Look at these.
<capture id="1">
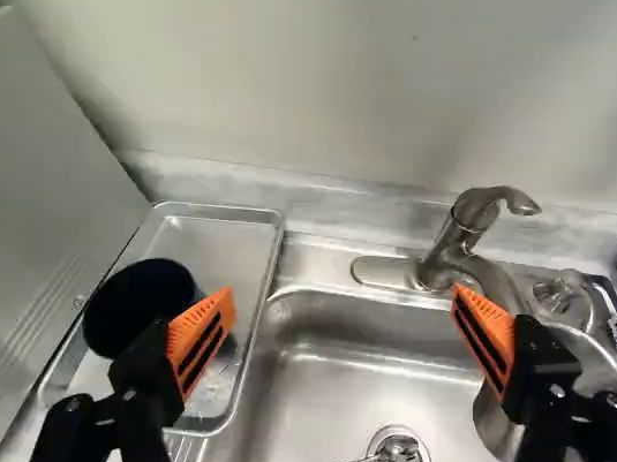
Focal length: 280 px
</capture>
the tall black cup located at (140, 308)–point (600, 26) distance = 519 millimetres
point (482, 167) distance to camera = 369 millimetres
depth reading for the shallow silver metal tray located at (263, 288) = 415 millimetres
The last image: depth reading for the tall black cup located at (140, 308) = 295 millimetres
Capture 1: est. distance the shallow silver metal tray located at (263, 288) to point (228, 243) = 119 millimetres
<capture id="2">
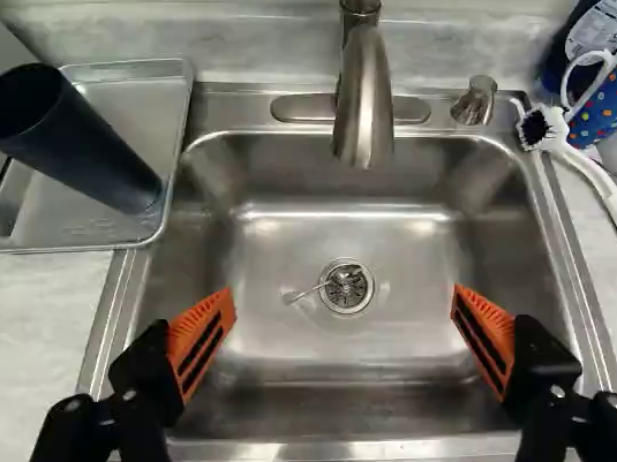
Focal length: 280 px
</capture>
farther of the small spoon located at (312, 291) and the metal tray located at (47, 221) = the small spoon
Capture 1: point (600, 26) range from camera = 219 millimetres
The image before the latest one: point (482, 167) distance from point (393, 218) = 151 millimetres
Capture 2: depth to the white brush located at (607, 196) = 350 millimetres
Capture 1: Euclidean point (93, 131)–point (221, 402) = 370 millimetres
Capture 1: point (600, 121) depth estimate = 283 millimetres
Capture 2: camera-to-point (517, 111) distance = 429 millimetres
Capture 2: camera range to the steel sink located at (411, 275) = 544 millimetres
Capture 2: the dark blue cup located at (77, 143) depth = 271 millimetres
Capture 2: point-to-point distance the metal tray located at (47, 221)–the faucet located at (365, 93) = 448 millimetres
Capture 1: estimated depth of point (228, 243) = 489 millimetres
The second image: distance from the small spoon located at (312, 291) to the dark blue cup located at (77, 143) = 408 millimetres
